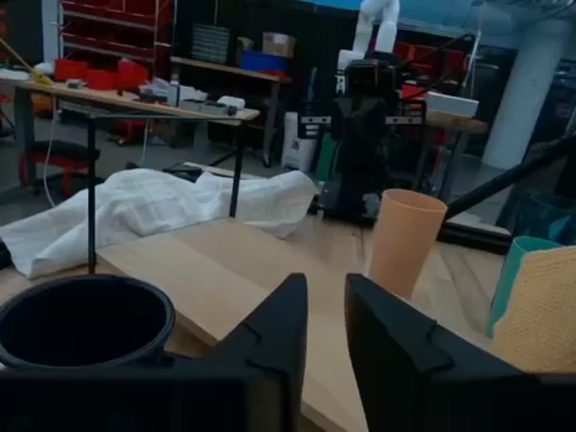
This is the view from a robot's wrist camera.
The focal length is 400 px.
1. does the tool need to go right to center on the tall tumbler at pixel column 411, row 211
yep
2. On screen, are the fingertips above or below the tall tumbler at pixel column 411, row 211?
below
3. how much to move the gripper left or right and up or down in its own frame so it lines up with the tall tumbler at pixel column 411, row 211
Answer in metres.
0.121 to the right, then 0.083 down
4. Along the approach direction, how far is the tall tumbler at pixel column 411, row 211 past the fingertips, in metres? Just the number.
0.336
